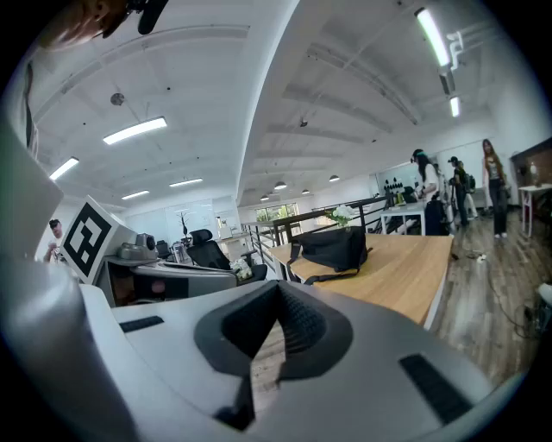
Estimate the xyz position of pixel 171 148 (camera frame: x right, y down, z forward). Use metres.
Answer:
(-3.168, -2.046, 2.966)

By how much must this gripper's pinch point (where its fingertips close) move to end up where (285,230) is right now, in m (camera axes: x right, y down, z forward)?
(0.104, 0.092, 1.382)

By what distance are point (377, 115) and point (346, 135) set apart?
1.397 m

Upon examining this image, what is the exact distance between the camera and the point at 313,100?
97.09 inches

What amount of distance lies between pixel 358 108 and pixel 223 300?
472.3cm

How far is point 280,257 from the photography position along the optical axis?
96.2 cm

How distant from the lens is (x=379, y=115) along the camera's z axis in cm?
284.1

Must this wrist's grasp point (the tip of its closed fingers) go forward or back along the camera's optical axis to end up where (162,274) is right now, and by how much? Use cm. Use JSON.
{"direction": "back", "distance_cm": 2.3}

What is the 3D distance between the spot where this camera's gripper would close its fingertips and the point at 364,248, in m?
0.558

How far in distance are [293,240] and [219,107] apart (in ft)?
10.565

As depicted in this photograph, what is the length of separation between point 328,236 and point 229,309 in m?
0.667

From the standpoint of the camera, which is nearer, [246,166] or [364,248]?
[364,248]

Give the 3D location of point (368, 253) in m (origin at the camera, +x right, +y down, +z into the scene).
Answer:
(0.515, 0.203, 0.633)

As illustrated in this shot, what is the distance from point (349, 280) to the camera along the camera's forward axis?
0.446 metres

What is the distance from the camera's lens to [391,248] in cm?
59.6

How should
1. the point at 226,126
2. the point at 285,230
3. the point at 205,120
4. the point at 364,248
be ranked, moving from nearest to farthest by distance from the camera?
1. the point at 364,248
2. the point at 285,230
3. the point at 205,120
4. the point at 226,126

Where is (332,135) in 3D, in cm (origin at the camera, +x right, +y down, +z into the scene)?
(202.1, -299.9, 411.6)

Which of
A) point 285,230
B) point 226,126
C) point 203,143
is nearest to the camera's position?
point 285,230

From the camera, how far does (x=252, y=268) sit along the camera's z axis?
60.46 inches

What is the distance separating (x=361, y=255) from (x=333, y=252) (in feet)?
0.441

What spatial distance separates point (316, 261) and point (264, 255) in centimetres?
192.0

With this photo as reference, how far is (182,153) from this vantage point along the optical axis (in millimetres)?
3347

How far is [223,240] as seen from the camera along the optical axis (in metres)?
2.742

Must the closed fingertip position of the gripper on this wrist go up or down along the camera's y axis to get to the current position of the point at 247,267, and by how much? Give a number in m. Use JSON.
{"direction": "down", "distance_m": 0.513}

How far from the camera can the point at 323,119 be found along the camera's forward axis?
3278 millimetres
